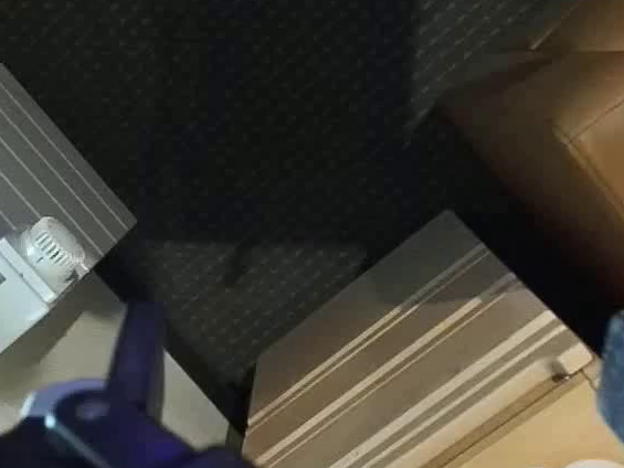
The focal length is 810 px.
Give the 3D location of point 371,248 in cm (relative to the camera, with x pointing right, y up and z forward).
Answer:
(9.8, -2.5, 137.4)

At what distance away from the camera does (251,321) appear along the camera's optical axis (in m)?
1.405

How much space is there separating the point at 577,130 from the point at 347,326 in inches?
21.36

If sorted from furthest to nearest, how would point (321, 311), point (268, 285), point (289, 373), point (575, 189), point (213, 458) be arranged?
1. point (268, 285)
2. point (321, 311)
3. point (289, 373)
4. point (575, 189)
5. point (213, 458)

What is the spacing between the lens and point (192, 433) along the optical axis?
1.222 metres

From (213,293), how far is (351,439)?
642 mm

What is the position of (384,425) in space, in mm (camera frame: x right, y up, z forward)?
(68, -182, 776)

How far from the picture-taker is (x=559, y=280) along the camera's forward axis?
49.76 inches

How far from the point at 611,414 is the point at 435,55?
120.5 centimetres

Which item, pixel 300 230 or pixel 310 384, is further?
pixel 300 230

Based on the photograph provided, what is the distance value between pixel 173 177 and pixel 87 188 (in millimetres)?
278

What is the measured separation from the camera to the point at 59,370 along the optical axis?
97.5 cm

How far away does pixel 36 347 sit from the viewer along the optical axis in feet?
3.167

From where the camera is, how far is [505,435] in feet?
2.181

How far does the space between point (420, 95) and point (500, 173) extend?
0.740 feet

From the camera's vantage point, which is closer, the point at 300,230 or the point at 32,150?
the point at 32,150

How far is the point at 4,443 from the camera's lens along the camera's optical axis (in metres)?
0.110

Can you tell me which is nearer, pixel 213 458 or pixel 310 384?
pixel 213 458

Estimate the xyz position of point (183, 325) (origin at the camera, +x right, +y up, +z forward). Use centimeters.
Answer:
(-22.7, -16.1, 141.2)

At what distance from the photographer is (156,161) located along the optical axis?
1360 millimetres

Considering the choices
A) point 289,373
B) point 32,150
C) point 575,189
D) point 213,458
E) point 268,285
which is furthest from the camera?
point 268,285

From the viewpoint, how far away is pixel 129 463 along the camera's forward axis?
0.100 m

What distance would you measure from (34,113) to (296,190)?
0.445 metres
